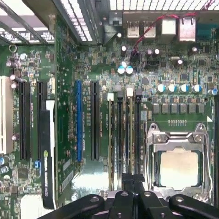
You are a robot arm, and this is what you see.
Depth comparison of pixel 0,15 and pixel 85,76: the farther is pixel 85,76.
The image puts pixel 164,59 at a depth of 20.9 cm.
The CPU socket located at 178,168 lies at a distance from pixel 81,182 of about 11.4 cm.
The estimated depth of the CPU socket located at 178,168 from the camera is 20.1 cm.
